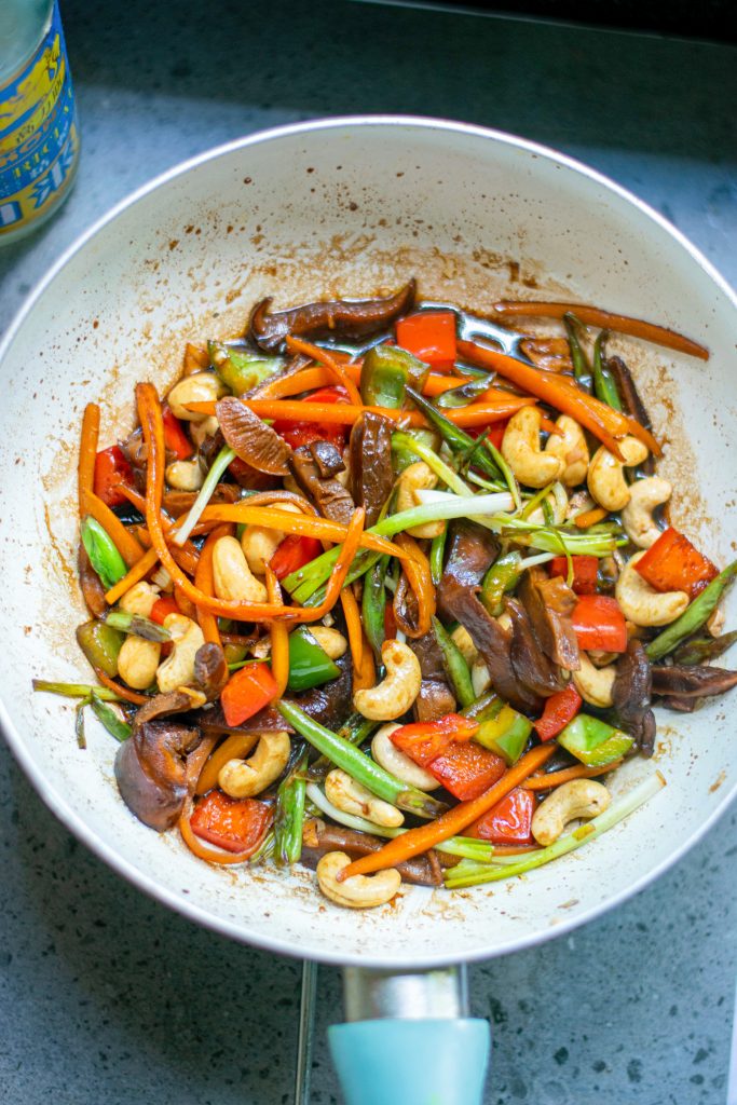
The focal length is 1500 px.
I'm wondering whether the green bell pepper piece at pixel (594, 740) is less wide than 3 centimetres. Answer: Yes
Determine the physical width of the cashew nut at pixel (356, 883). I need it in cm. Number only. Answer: 1.7
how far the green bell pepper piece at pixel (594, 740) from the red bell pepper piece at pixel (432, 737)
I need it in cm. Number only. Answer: 5.8
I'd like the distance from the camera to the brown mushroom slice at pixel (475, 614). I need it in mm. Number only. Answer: 517
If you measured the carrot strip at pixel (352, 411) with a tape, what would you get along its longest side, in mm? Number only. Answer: 122
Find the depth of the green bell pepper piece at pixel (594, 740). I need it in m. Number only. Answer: 0.523
